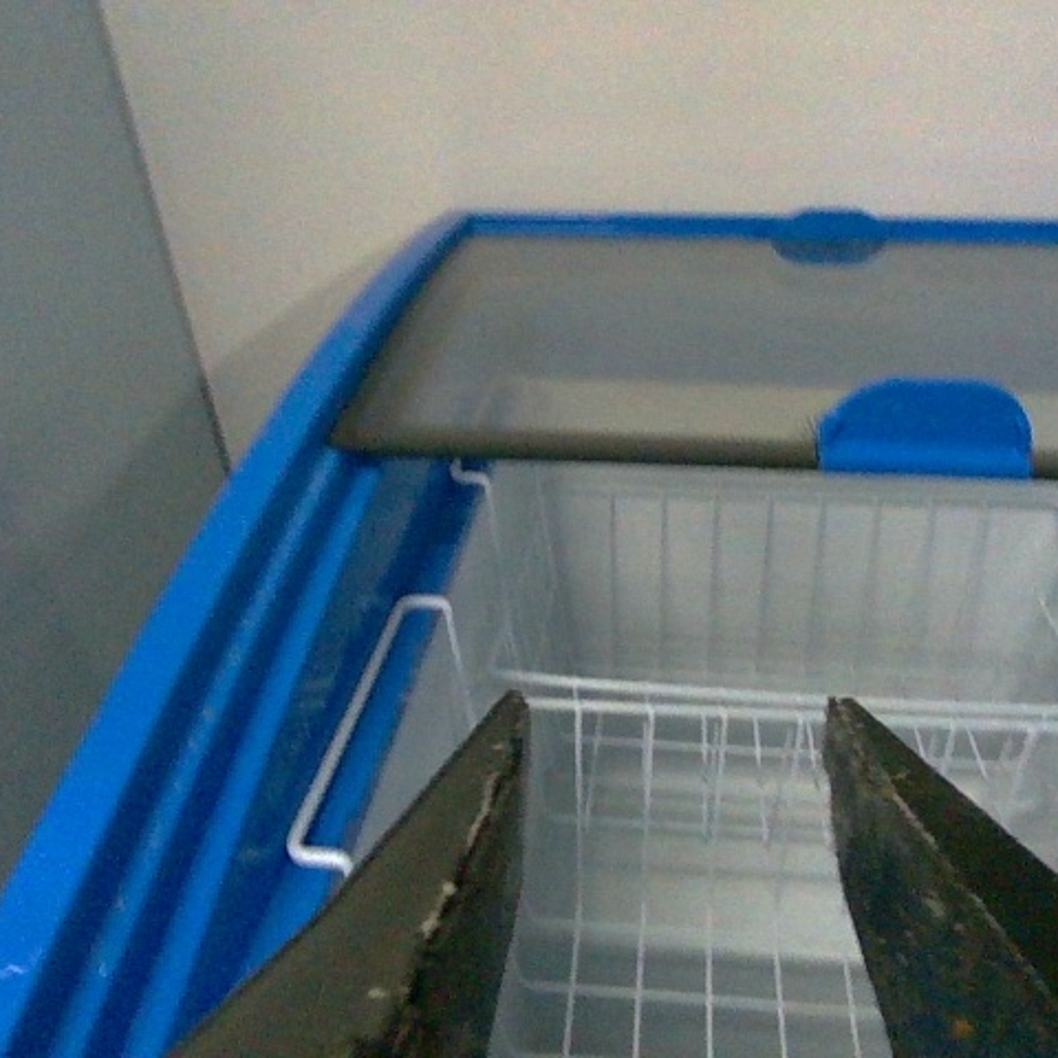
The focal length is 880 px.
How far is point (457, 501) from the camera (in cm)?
45.3
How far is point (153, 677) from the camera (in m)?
0.253
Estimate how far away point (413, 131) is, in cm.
58.5
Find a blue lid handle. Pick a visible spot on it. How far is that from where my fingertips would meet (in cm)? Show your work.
Where the fingertips would meet: at (668, 727), depth: about 10.2 cm
Blue lid handle: at (953, 428), depth: about 33.1 cm
Ahead = object depth - fingertip depth = 33.1 - 10.2 = 22.9 cm
Right of the fingertips: about 12.8 cm
Down from the fingertips: about -6.4 cm
Straight-line distance = sqrt(ahead^2 + right^2 + down^2) = sqrt(22.9^2 + 12.8^2 + (-6.4)^2) = 27.0 cm
